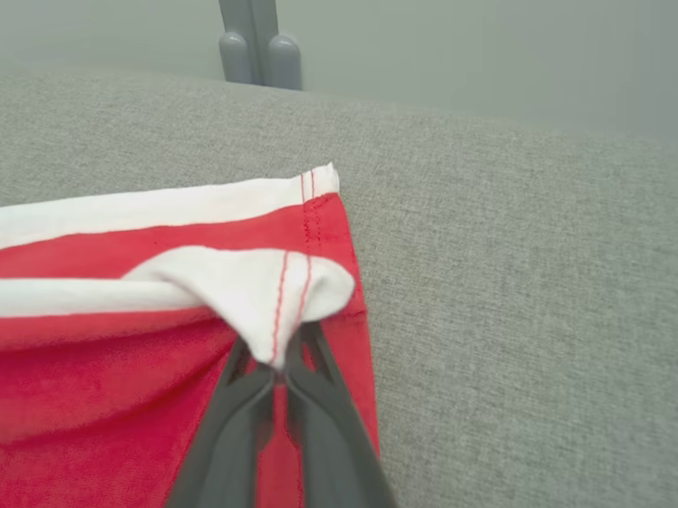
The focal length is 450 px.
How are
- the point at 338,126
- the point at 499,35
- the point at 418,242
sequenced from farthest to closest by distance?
the point at 499,35, the point at 338,126, the point at 418,242

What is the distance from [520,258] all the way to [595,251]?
3.0 cm

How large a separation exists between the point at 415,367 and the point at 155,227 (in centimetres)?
11.7

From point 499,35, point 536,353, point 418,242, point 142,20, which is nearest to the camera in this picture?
point 536,353

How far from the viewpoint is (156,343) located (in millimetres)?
120

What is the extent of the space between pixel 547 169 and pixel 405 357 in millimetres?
122

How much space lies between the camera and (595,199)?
0.694 feet

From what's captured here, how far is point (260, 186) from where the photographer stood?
0.662 ft

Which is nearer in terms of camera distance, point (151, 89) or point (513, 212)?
point (513, 212)

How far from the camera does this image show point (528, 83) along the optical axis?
0.515 metres

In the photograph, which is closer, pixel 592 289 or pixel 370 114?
pixel 592 289

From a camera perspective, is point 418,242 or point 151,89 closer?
point 418,242

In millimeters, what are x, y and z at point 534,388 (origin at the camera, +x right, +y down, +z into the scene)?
(62, 43, 152)

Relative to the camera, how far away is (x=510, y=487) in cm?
13.3

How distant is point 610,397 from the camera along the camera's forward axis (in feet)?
0.498

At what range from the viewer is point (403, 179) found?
0.697 ft

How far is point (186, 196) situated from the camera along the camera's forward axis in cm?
19.5

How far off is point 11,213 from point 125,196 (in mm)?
51

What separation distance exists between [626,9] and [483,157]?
328 mm

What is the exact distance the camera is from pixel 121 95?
25.4 cm

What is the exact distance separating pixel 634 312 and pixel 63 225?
0.730ft

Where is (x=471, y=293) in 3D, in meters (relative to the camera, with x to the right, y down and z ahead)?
(0.048, 0.015, 0.174)

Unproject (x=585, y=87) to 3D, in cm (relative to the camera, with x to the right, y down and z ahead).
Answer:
(24.6, -16.7, 50.3)
